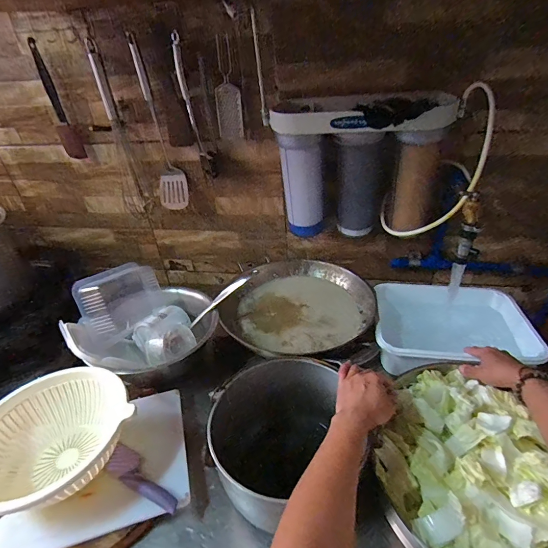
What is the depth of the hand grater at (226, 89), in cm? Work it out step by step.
Edge pixels: (220, 35), (232, 140)
Actual size ≈ 22.8 cm
Size in the image = √((232 - 220)² + (140 - 35)²) = 106 px
Focal length ≈ 350 px
Depth = focal length × actual size / size in the image = 350 × 22.8 / 106 = 75.3 cm
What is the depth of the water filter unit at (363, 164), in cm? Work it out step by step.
Edge pixels: (267, 116), (458, 116)
Actual size ≈ 41.5 cm
Size in the image = 458 - 267 = 191 px
Depth = focal length × actual size / size in the image = 350 × 41.5 / 191 = 76.0 cm
